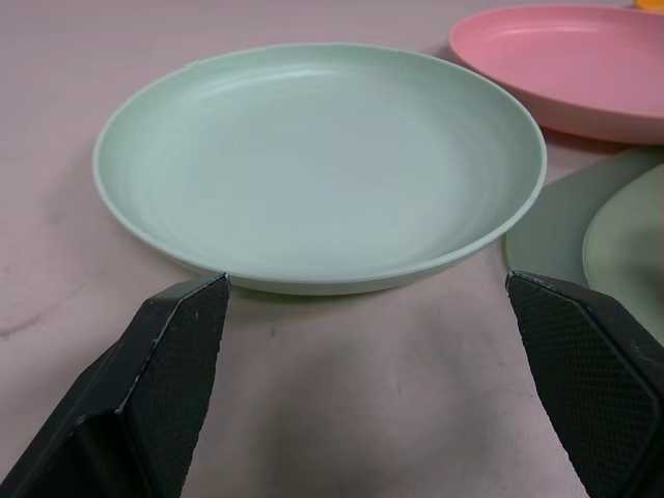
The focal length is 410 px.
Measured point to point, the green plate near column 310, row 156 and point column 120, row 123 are 8.9 centimetres apart.
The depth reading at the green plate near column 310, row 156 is 20.4 centimetres.
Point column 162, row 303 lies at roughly 7.8 centimetres from the camera.
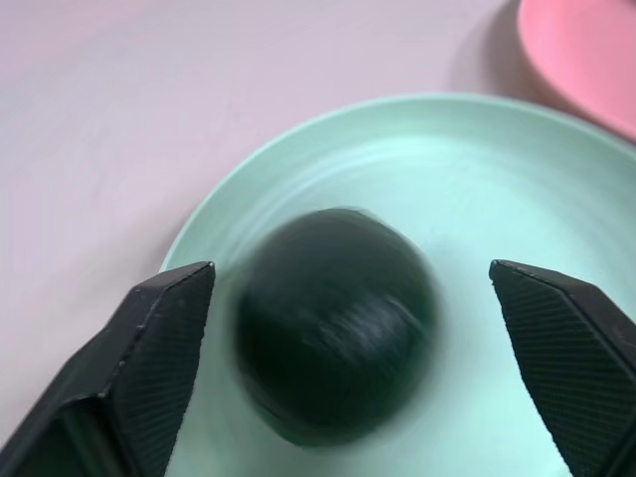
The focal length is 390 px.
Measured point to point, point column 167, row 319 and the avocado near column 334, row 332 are 3.9 centimetres apart.
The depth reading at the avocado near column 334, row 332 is 9.4 centimetres.
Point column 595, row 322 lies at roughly 6.6 centimetres from the camera.
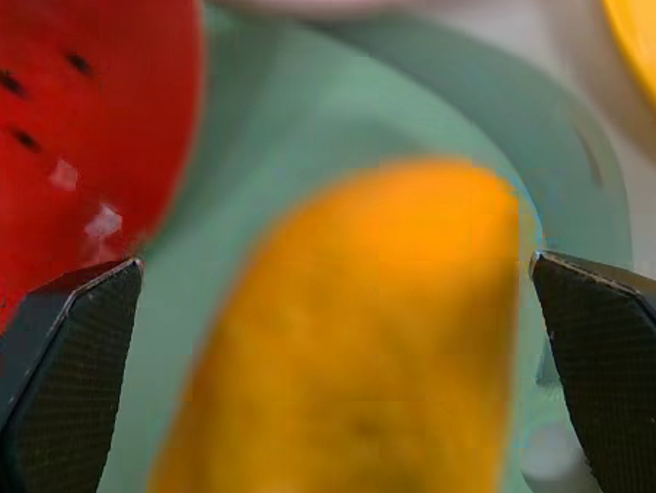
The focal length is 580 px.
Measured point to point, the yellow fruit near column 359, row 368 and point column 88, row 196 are 8.0 centimetres apart.
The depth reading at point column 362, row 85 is 17.2 centimetres.
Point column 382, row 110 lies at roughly 16.9 centimetres from the camera.
